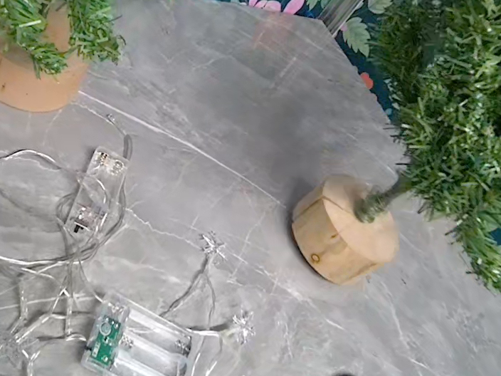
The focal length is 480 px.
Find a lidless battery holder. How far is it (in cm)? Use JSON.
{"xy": [142, 349], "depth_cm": 35.6}
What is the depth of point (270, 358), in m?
0.40
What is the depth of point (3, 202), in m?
0.38
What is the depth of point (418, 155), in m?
0.35
